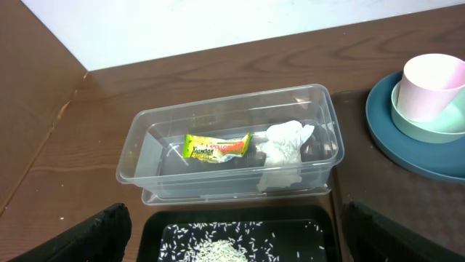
**whats the distance to the yellow-green-orange snack wrapper from the gripper fingers
[inches]**
13.0 inches.

**to reach the rice-strewn black tray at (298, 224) the gripper should move how much each direction in its frame
[inches]**
3.7 inches right, 7.8 inches down, 7.0 inches forward.

**What lateral correction lines the TCP up with the cup in inches?**
11.4 inches right.

**How far forward of the tool tip is the cup, along the tool axis in inches?**
10.6 inches.

